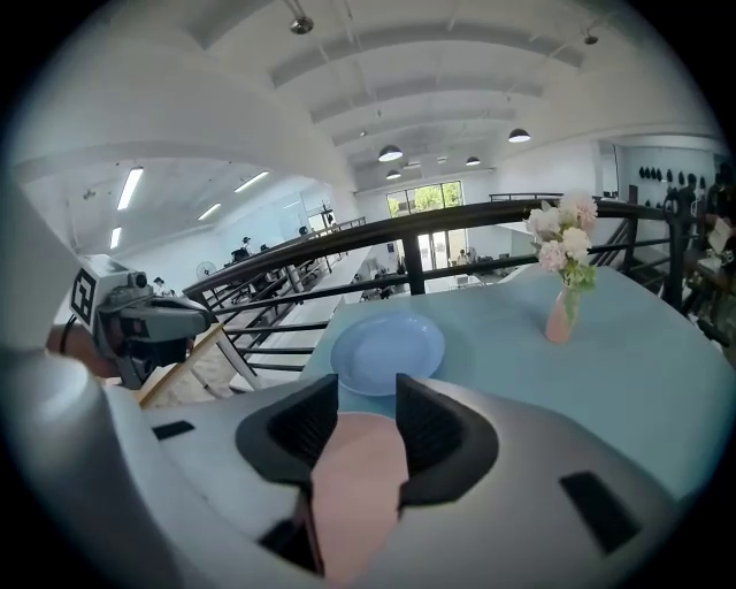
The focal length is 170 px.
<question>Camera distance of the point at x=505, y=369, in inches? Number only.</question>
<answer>10.0</answer>
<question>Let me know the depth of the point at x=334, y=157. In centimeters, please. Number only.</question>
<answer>395.5</answer>
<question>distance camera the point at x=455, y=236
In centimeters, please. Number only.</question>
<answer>578.0</answer>
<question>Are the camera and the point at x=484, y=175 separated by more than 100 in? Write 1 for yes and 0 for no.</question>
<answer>1</answer>
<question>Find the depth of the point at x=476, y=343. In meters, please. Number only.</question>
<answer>0.333</answer>
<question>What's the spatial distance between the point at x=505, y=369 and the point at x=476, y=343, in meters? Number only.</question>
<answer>0.087</answer>
